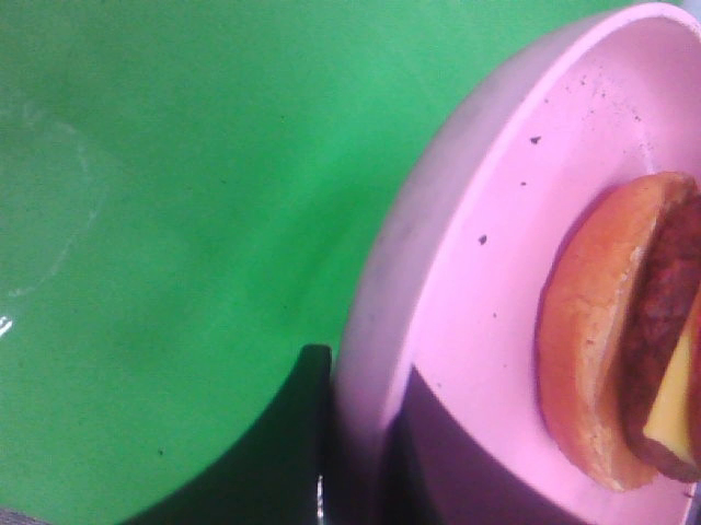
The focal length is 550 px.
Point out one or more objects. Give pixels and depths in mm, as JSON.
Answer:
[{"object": "speckled pink plate", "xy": [483, 272], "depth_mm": 140}, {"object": "burger", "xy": [615, 350], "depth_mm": 147}]

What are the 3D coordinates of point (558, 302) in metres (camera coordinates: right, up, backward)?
(0.059, -0.017, -0.156)

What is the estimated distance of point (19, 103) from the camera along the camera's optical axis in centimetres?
20.7

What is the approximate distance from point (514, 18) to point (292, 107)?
0.644 feet

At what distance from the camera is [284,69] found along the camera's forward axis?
0.896ft

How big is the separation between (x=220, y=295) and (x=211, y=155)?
65 millimetres

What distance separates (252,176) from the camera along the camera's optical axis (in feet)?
0.864

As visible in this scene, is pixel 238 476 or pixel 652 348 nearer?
pixel 238 476

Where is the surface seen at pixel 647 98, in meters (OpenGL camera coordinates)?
(0.083, 0.041, -0.156)

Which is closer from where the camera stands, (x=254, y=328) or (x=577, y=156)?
(x=577, y=156)

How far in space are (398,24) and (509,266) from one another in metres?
0.217

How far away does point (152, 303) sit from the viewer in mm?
236

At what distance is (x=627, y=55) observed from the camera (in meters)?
0.140

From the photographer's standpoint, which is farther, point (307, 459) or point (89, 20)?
point (89, 20)

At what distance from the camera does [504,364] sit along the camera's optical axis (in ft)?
0.493

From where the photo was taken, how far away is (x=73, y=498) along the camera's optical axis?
0.219 metres

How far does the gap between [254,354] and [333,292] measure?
0.176 feet

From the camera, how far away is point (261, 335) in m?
0.266
